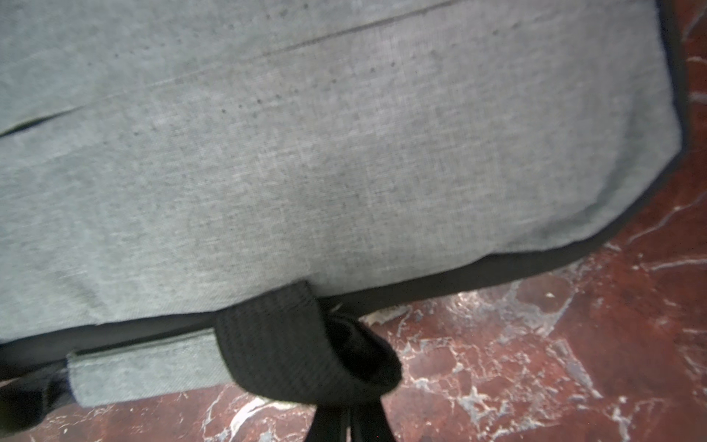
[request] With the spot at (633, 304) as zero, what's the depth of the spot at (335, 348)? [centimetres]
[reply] -2.1
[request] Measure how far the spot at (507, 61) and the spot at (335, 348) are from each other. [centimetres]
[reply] 9.8
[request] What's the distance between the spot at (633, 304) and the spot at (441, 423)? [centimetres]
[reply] 9.6
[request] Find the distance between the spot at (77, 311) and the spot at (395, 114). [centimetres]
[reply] 13.4
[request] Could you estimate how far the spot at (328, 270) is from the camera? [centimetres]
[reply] 8.6
